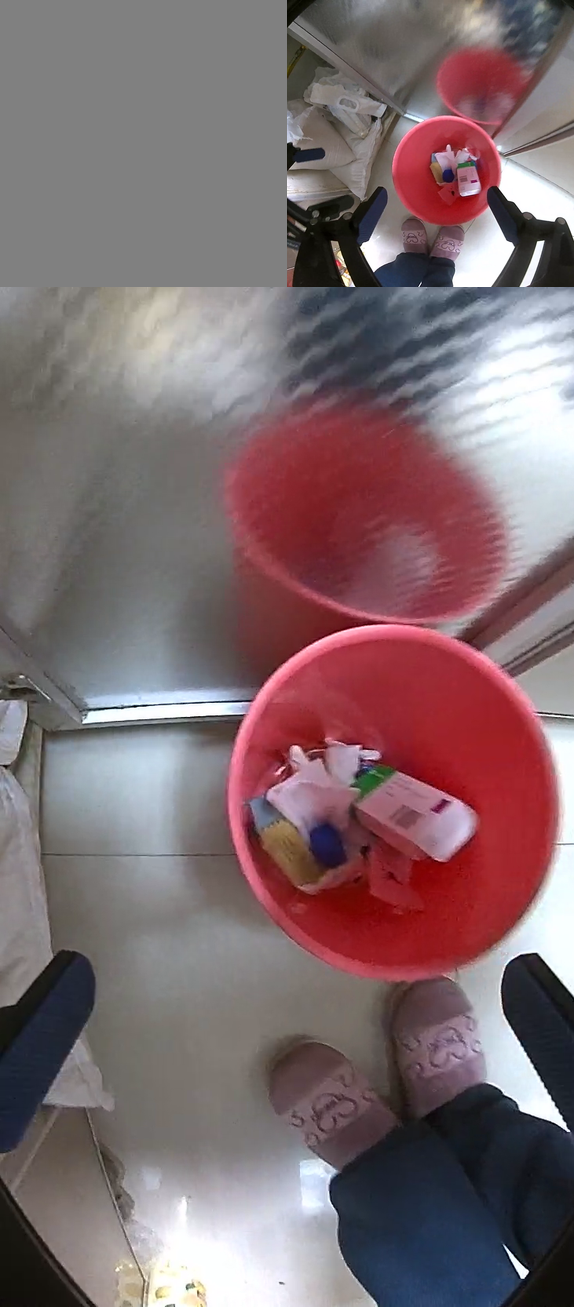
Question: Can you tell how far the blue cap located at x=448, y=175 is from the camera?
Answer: 42.8 centimetres

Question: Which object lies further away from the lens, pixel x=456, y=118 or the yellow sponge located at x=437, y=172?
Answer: the yellow sponge located at x=437, y=172

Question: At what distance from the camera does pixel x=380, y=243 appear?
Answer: 55.3 centimetres

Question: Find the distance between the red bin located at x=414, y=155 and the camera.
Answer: 37.9 centimetres

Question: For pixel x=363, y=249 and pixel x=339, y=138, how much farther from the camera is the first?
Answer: 19.4 centimetres

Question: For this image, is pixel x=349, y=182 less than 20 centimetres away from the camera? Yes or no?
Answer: no

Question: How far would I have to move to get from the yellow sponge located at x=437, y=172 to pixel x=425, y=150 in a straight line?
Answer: 8.9 centimetres

